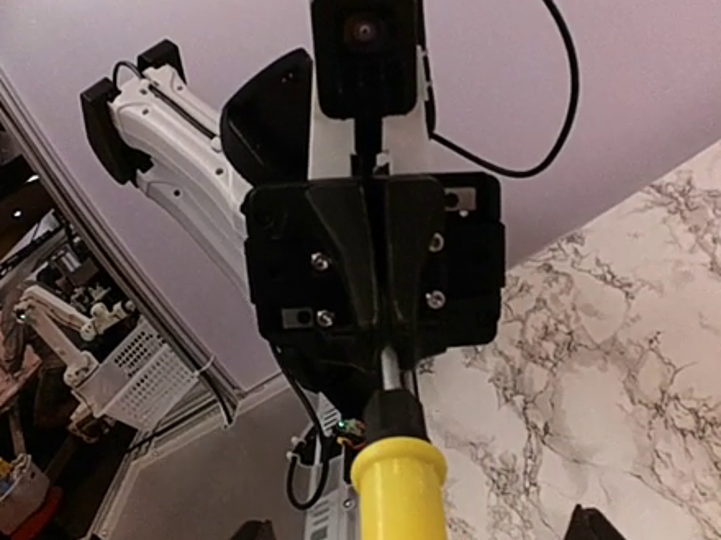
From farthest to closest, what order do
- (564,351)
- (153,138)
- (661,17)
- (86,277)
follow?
(86,277) → (661,17) → (564,351) → (153,138)

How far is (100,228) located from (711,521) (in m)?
0.759

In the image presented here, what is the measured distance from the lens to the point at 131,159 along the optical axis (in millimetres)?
472

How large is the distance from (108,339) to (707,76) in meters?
1.286

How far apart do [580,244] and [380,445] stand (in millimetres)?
566

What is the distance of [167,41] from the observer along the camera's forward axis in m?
0.445

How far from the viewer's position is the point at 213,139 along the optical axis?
38.2cm

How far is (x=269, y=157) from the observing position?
0.282m

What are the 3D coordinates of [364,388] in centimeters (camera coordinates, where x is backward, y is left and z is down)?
(-54.0, -0.3, 11.5)

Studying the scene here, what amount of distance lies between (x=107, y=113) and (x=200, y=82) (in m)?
0.256

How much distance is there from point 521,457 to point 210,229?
12.83 inches

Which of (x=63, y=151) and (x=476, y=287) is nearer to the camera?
(x=476, y=287)

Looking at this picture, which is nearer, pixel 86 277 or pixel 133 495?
pixel 133 495

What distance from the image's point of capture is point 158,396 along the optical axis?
94.1 centimetres

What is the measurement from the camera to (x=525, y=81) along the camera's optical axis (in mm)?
657

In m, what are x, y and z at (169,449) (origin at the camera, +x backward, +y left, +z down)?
(-0.826, 0.302, 0.279)

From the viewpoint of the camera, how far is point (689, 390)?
0.350m

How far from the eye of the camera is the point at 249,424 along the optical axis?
0.736m

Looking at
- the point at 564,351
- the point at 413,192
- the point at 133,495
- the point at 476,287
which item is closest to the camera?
the point at 413,192

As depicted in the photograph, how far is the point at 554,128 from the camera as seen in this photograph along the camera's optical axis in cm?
67.7

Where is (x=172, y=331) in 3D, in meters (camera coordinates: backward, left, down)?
(-0.777, 0.269, 0.087)

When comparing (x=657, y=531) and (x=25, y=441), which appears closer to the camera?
(x=657, y=531)

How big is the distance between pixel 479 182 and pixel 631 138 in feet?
1.889
